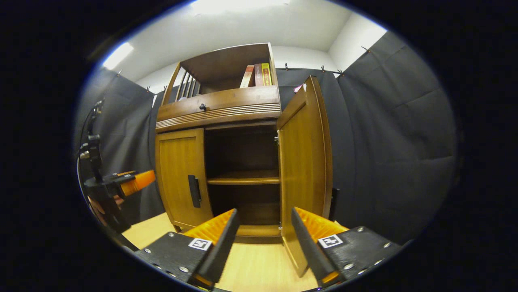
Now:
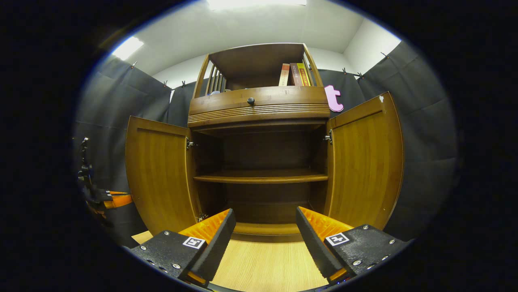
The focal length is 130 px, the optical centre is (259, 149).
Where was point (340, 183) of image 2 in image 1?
[287, 187]
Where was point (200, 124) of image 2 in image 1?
[164, 130]
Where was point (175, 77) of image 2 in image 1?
[159, 82]
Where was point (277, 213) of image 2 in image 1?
[245, 214]
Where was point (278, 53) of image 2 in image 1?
[244, 55]
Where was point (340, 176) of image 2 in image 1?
[286, 179]
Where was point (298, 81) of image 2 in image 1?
[259, 81]
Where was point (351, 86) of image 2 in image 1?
[328, 85]
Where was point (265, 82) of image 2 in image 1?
[231, 84]
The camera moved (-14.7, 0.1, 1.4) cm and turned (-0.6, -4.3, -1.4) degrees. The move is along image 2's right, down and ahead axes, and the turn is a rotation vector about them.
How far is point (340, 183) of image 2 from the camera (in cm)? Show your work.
Match in image 1: (287, 187)
Lens distortion: too large to triangulate
Depth ≈ 32.8 cm
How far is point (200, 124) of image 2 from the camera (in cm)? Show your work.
Match in image 1: (164, 130)
Lens distortion: too large to triangulate
Depth ≈ 47.7 cm
